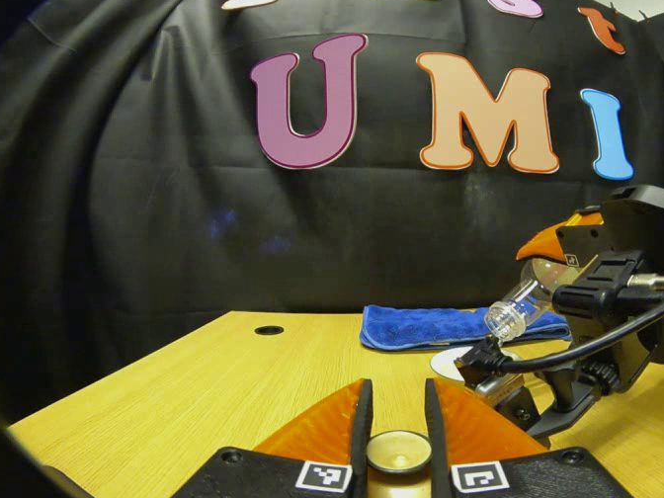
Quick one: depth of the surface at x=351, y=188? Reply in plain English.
Approximately 633 mm.
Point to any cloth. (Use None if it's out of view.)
x=431, y=325
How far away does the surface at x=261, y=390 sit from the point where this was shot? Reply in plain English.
Around 315 mm.
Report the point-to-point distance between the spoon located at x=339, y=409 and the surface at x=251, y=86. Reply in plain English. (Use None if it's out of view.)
None
